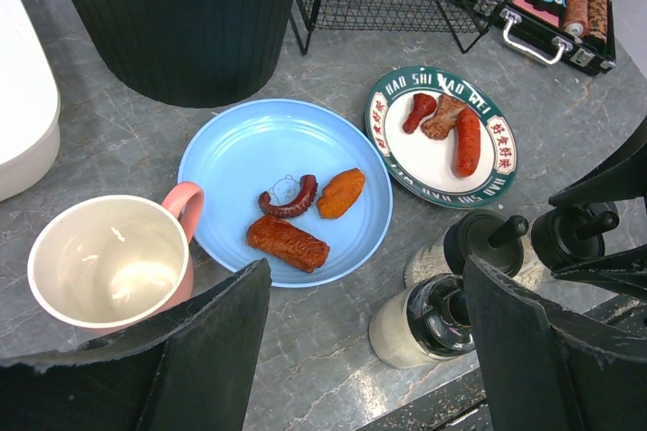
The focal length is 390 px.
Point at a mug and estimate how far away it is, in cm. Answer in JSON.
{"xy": [109, 258], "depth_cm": 28.0}
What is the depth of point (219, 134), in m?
0.38
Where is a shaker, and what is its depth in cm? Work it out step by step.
Position in the image: (421, 332)
Opposite edges: (412, 287), (425, 363)
Size in pixels = √((425 - 412)² + (363 - 287)²) = 77 px
True size ≈ 5.9 cm
Depth = focal length · true size / size in pixels = 390 · 5.9 / 77 = 29.9 cm
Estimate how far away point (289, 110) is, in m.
0.41
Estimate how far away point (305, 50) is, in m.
0.47
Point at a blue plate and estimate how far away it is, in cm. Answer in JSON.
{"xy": [271, 140], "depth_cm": 40.3}
